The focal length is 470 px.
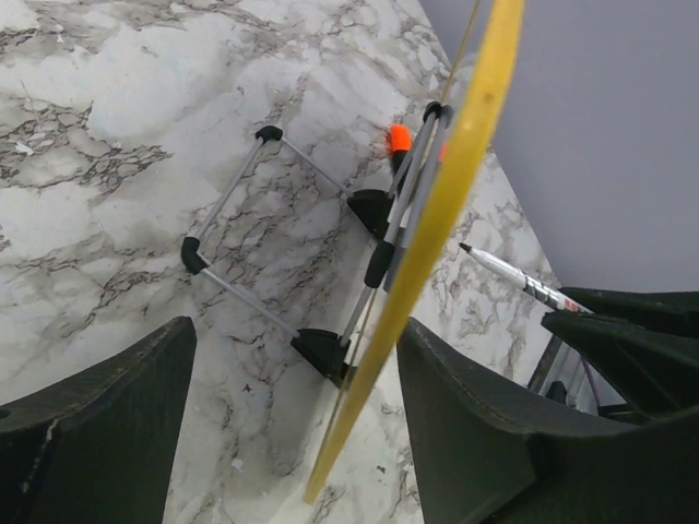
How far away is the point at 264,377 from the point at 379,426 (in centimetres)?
11.7

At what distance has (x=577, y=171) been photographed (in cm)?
73.5

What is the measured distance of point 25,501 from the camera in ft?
0.191

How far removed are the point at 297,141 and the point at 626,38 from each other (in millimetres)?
502

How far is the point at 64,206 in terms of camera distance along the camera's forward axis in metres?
0.258

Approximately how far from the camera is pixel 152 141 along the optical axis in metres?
0.313

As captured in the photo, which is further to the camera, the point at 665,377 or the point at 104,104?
the point at 104,104

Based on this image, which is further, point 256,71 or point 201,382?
point 256,71

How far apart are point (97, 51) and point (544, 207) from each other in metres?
0.674

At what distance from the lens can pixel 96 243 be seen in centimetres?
26.5

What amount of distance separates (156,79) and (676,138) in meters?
0.658

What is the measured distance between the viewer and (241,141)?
14.69 inches

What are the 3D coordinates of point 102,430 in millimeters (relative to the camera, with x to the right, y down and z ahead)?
(-43, 30, 79)

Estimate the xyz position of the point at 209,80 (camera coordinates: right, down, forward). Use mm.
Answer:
(-112, -144, 368)

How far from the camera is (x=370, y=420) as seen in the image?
37.9 centimetres

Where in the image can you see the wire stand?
(226,197)

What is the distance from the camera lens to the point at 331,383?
0.362 meters

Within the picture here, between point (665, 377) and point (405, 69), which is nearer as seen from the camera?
point (665, 377)
